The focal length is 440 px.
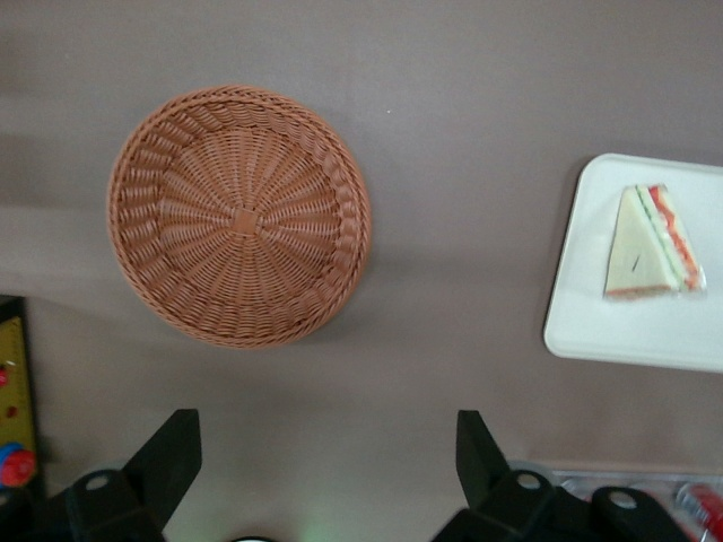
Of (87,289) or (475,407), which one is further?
(475,407)

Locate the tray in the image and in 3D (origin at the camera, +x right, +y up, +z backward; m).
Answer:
(599, 328), at (0.318, -0.069, -0.590)

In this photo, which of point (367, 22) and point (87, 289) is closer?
point (367, 22)

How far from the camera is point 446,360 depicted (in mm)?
598

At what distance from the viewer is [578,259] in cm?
56.5

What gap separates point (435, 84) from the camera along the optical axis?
0.51 m

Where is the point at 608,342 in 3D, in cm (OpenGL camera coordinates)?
(33.4, -9.0, -59.6)

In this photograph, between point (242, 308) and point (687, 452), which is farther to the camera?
point (687, 452)

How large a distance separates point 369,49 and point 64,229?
0.43 metres

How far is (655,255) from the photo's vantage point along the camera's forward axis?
0.49 meters

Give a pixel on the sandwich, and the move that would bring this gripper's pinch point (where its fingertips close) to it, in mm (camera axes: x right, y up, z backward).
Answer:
(650,242), offset (347, 93, -347)

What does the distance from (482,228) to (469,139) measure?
11.1cm

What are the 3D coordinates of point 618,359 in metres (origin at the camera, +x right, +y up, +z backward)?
(0.350, -0.114, -0.601)

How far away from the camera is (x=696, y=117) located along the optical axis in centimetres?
52.7

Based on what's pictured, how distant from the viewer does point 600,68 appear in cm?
51.1

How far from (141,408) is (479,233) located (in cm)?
51.4

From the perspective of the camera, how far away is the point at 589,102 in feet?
1.70

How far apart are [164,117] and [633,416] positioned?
72.5 centimetres

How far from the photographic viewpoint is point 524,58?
0.51 m
